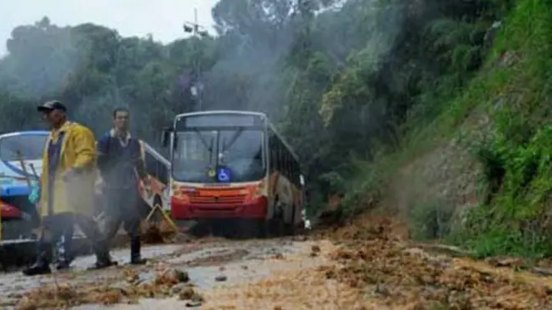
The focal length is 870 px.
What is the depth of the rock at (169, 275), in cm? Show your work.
Opposite edges: (153, 280), (190, 278)
Real span ≈ 27.4 cm
Apparent span = √((190 - 153)² + (280 - 278)²) = 37 px
Distance = focal length × real span / apparent span = 870 × 27.4 / 37 = 644.3 cm
